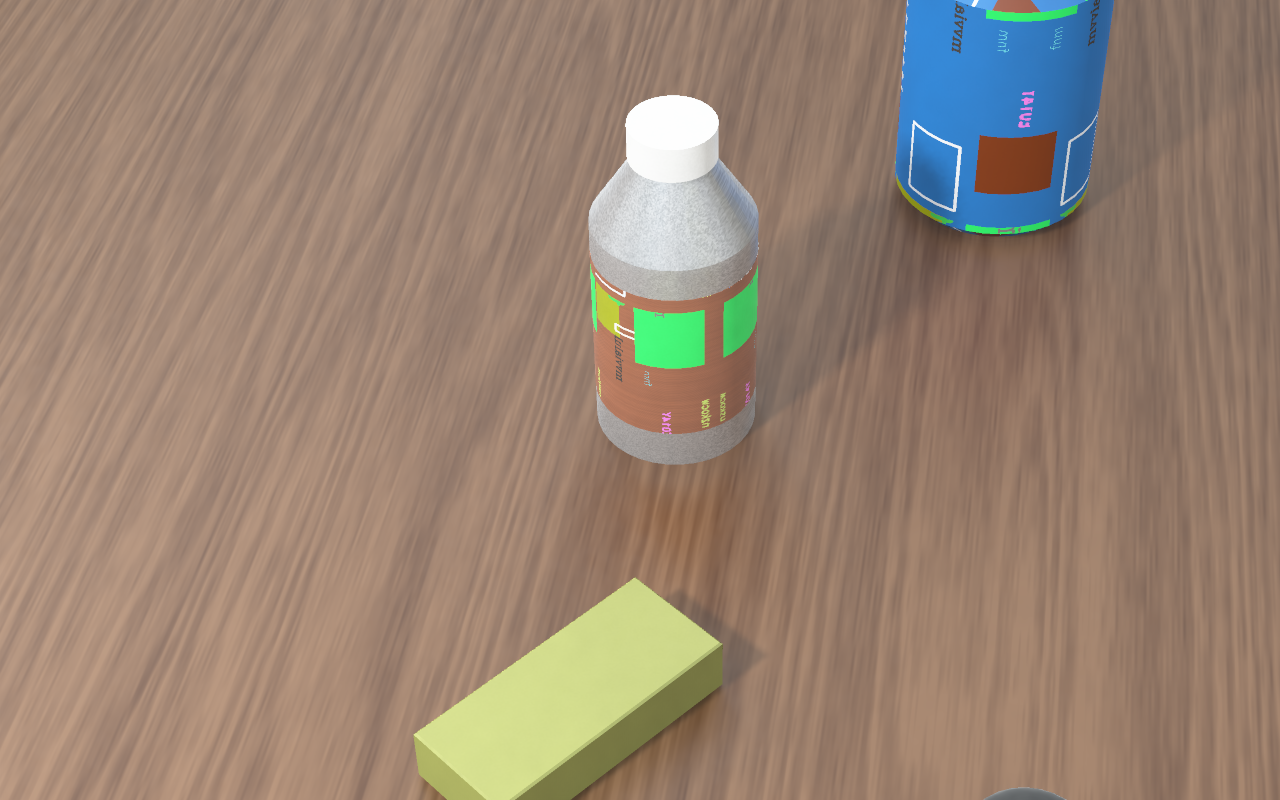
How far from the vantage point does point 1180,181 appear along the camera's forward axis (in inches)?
35.73

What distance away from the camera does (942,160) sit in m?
0.862

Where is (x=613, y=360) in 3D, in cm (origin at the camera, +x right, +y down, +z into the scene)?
(-0.9, -1.4, 77.4)

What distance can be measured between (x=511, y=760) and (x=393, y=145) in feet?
1.129

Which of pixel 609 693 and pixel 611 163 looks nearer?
pixel 609 693

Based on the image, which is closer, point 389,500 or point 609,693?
point 609,693

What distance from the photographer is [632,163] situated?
2.400 feet

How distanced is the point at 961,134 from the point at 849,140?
90mm

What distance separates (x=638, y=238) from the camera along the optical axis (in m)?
0.735

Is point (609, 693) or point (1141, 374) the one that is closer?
point (609, 693)

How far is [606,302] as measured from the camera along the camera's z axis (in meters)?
0.759

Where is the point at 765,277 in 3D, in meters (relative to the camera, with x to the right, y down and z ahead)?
(0.048, -0.047, 0.869)

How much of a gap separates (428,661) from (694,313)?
14.3cm

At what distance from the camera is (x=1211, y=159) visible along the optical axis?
91.8 centimetres

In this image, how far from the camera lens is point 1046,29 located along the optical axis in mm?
813

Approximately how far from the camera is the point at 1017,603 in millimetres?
743

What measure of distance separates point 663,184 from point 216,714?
0.221 metres
